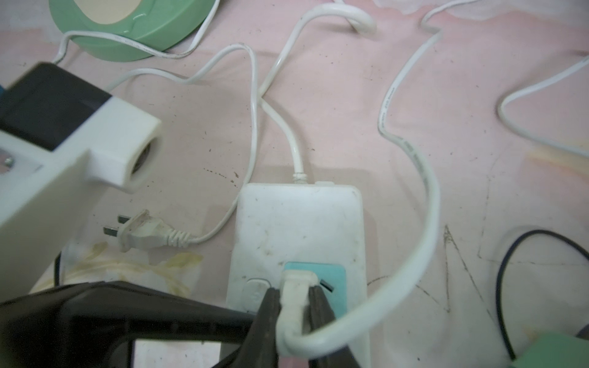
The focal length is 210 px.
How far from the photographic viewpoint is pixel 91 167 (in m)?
0.089

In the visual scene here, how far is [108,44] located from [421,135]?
11.77 inches

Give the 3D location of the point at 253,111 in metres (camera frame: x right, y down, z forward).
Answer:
(-0.033, -0.057, 0.179)

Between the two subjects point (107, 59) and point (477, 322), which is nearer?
point (477, 322)

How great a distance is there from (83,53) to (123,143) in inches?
9.33

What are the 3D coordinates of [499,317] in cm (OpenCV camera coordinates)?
(12.4, 7.6, 12.3)

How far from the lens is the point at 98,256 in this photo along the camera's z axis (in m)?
0.159

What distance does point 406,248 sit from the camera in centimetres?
13.9

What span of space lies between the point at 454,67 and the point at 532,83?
0.192 ft

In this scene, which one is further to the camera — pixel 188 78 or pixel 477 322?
pixel 188 78

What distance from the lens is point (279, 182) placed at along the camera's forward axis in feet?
0.525

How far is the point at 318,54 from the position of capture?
0.191 m

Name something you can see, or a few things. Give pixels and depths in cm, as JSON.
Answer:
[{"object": "white plug", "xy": [296, 286], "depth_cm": 9.0}, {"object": "teal socket", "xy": [334, 274], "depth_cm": 11.0}]

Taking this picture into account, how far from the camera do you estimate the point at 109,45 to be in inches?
7.99

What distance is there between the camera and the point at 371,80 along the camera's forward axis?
0.178m

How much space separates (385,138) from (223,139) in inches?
5.20

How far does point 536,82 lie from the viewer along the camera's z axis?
0.165m

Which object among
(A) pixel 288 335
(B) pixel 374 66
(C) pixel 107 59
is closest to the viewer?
(A) pixel 288 335
